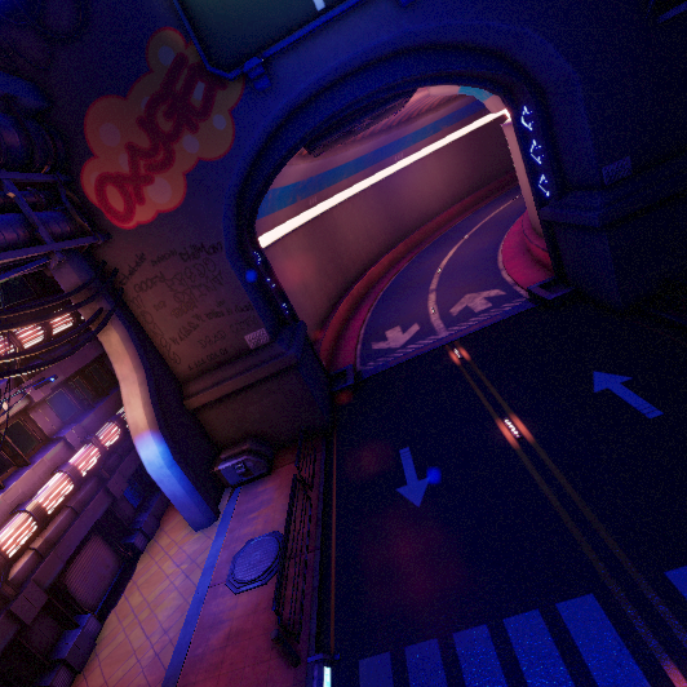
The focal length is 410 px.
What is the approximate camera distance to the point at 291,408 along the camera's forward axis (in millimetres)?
17491

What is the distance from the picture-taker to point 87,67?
44.7 feet

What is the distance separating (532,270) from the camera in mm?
24034

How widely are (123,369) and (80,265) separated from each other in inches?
155

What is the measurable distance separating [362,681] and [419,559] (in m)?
2.96

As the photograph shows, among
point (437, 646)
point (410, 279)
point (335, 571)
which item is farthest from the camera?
point (410, 279)

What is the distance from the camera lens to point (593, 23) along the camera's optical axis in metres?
13.5

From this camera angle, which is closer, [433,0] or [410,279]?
[433,0]

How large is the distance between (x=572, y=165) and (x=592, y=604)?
1497 centimetres

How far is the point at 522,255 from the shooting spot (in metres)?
27.2

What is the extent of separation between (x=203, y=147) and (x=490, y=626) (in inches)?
631

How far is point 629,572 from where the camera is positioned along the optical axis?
26.5 feet

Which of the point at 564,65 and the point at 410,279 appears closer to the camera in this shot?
the point at 564,65

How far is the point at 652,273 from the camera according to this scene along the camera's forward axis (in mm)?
15747

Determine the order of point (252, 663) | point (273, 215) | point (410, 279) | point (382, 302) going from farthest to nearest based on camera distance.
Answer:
point (410, 279), point (382, 302), point (273, 215), point (252, 663)

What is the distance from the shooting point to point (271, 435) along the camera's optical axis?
17931mm

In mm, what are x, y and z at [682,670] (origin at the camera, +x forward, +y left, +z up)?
(6498, -5347, -5187)

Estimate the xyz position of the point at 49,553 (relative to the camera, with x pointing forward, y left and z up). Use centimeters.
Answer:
(1227, 917, -655)

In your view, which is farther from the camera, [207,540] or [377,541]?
[207,540]

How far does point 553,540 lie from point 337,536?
19.3 ft

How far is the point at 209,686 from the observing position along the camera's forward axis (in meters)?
9.36

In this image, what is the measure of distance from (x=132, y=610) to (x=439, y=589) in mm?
10240

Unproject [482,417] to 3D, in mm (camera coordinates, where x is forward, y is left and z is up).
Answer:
(14343, -4767, -2595)
